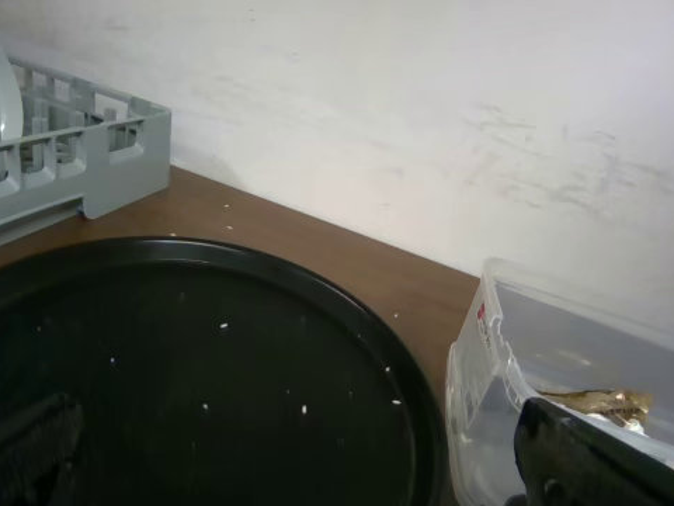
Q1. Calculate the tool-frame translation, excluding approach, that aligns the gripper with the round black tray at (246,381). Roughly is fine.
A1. left 4 centimeters, then down 16 centimeters

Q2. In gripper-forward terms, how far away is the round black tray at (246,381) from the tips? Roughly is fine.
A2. 20 centimeters

